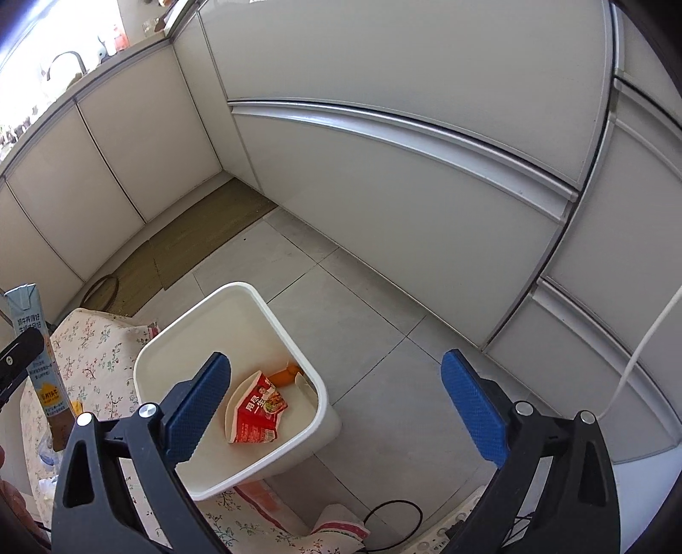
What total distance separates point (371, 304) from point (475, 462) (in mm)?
411

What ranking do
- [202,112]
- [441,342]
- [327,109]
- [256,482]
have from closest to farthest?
[327,109]
[256,482]
[441,342]
[202,112]

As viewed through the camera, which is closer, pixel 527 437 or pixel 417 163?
pixel 527 437

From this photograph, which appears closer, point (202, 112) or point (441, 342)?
point (441, 342)

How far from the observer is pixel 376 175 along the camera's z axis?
1.102 ft

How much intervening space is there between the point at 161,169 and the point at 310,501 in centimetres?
113.5

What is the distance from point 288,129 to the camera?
418 millimetres

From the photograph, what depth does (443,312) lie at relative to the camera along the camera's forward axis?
421 millimetres

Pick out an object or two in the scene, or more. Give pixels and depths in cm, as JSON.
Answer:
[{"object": "white bin", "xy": [239, 384], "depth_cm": 42.6}, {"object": "red wrapper", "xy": [258, 411], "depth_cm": 41.6}]

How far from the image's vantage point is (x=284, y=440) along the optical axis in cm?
42.0

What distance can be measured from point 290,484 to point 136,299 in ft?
2.565

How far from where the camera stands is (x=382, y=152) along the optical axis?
0.969 ft

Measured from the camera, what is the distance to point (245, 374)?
0.434 meters

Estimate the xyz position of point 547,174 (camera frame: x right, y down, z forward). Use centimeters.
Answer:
(17.6, -9.0, 15.2)

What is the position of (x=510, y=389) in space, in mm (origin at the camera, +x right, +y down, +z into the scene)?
(357, 219, 416)

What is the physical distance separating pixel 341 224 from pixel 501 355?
383 mm

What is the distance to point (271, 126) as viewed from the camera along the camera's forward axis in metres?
0.455

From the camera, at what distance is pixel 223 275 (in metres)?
0.717
